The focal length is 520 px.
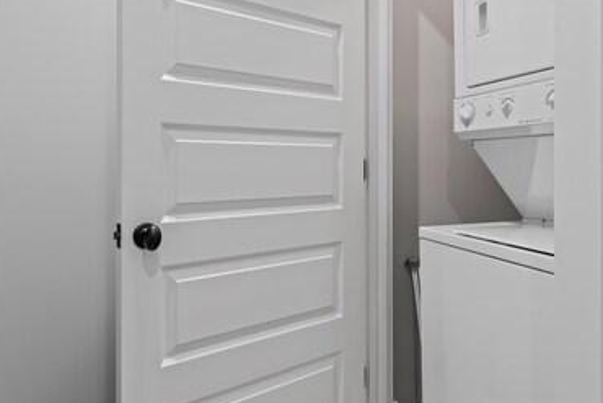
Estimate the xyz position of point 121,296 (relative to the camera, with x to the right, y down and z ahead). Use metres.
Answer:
(-0.44, 0.23, 1.25)

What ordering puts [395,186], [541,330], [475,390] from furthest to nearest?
[395,186] > [475,390] > [541,330]

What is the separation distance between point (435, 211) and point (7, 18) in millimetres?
1756

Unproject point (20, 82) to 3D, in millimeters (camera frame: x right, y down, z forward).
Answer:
(-921, -389, 1625)

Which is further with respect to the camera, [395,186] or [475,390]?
[395,186]

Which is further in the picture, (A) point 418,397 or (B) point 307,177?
(A) point 418,397

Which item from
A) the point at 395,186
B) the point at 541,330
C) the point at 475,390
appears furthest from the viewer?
the point at 395,186

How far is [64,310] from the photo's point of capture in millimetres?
1731

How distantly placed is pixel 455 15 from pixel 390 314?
3.51ft

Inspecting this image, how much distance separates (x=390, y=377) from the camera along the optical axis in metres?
1.96

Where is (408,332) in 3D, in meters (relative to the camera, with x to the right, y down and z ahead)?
(0.43, 0.53, 2.22)

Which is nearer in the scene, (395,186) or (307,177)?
(307,177)

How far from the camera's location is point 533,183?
64.2 inches

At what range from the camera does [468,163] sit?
2271mm

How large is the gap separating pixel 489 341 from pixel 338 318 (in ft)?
1.62

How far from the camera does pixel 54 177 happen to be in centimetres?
169

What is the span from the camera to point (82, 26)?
1.67m

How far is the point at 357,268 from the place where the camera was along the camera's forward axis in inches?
70.7

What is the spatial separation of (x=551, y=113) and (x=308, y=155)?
2.21 ft

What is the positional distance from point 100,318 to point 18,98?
2.57 feet

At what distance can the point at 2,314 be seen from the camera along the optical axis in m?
1.66

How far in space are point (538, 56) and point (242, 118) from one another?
2.71 feet

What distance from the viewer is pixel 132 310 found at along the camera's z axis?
4.15 ft
